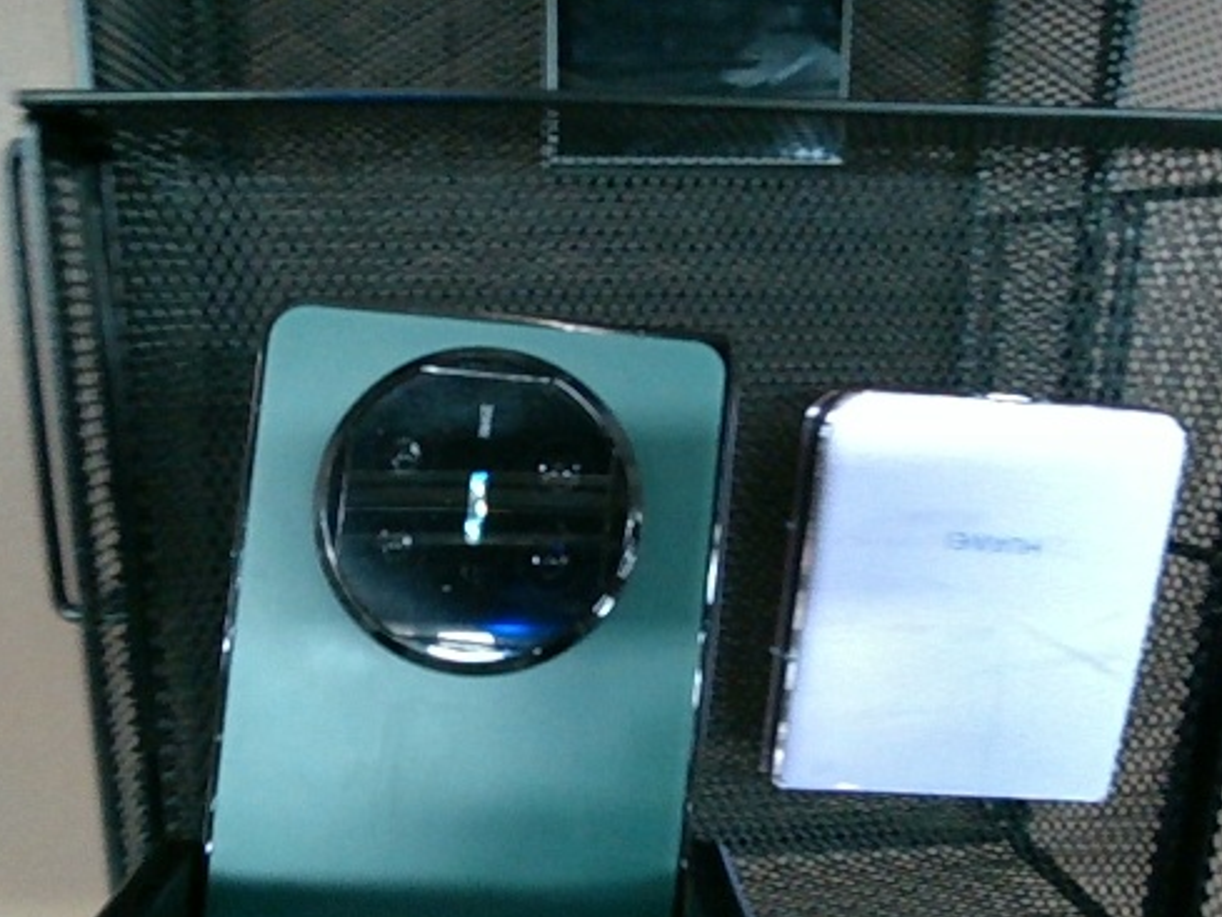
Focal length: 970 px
Q: If a box is put right beside the green phone @ x=453, y=750 on its right-hand side in the picture, is it horizontally closer to the pale lilac phone @ x=978, y=595 than the green phone @ x=453, y=750 is? Return JSON.
A: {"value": "yes"}
Q: Taking max over x of the image's centre point and the pale lilac phone @ x=978, y=595, which would be picked, the object or the centre? Return JSON.
A: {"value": "the object"}
